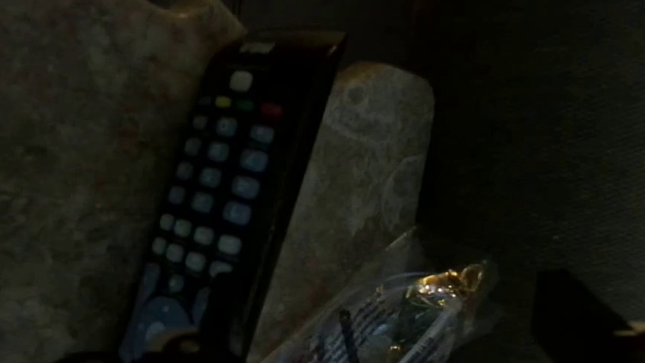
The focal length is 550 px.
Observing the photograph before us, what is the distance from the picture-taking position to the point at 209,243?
0.17m

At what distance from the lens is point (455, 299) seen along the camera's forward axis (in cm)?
27.2

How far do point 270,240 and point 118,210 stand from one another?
5.3 cm

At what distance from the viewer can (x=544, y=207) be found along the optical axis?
304 mm

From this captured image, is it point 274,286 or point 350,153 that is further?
point 350,153

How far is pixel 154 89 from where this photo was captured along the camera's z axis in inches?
7.09

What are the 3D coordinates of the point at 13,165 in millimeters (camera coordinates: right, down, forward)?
(-86, -5, 149)

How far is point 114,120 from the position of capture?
0.559 ft

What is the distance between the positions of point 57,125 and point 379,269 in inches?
8.04

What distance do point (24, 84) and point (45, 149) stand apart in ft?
0.06

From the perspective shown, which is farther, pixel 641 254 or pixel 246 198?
pixel 641 254

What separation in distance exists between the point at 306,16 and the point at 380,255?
372 mm

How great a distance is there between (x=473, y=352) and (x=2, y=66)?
28.4cm

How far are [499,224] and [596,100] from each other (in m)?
0.08

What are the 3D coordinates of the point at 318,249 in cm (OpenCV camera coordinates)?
(-0.2, 3.4, 26.9)

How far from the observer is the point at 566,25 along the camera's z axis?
0.972 feet

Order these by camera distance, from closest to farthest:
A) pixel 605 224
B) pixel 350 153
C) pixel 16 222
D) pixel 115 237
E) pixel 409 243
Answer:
pixel 16 222
pixel 115 237
pixel 350 153
pixel 605 224
pixel 409 243

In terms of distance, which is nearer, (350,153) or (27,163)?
(27,163)

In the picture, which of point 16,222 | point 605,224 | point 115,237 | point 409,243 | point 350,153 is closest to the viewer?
point 16,222

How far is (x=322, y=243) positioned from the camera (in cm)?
27.1

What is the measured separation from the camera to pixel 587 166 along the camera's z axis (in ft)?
0.97

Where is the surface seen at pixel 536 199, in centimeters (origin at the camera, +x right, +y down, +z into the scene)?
(11.6, 1.0, 30.6)

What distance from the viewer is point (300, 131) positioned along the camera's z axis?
170 millimetres
